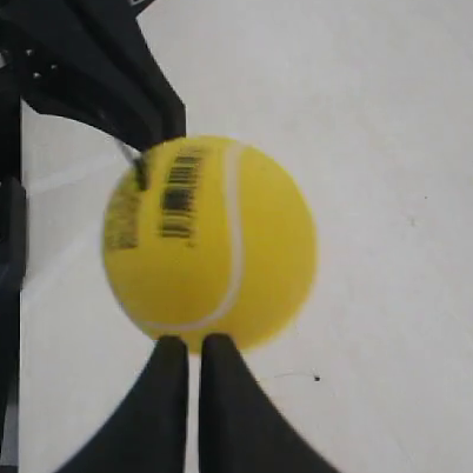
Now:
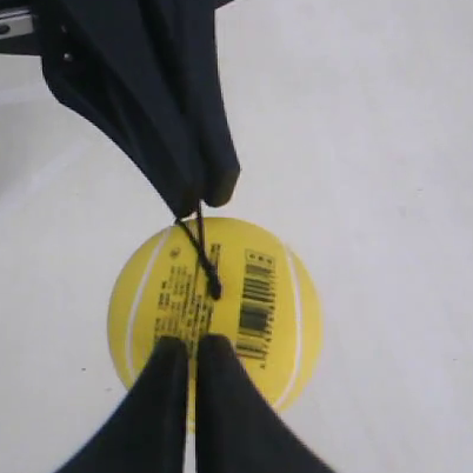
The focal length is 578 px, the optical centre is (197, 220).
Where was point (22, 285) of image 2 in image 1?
[63, 347]
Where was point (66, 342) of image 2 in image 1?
[103, 393]
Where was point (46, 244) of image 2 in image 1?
[81, 306]
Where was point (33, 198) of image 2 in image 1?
[67, 268]
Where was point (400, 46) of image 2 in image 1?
[389, 63]
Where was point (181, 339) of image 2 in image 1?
moved
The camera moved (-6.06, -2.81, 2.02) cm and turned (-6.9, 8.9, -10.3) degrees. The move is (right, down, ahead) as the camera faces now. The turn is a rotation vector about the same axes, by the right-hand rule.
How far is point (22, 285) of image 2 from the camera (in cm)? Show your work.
Same point in image 1: (63, 347)
Lens distortion: small
With the camera's turn undone = (63, 347) rotated by (6.9, -8.9, 10.3) degrees = (-48, 246)
Shift in x = -48 − 22 = -70 px
Pixels from centre = -48 − 197 = -245 px
Depth = (focal length × move right − pixels from centre × move ahead) ÷ shift = (578 × (-6.06) − (-245) × 2.02) ÷ (-70) = (-3502.68 − (-494.9)) ÷ (-70) = -3007.78 ÷ (-70) = 43.0 cm
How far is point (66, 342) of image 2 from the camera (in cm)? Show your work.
Same point in image 1: (103, 393)
Lens distortion: small
With the camera's turn undone = (103, 393) rotated by (6.9, -8.9, 10.3) degrees = (-12, 297)
Shift in x = -12 − 66 = -78 px
Pixels from centre = -12 − 197 = -209 px
Depth = (focal length × move right − pixels from centre × move ahead) ÷ shift = (578 × (-6.06) − (-209) × 2.02) ÷ (-78) = (-3502.68 − (-422.18)) ÷ (-78) = -3080.5 ÷ (-78) = 39.5 cm
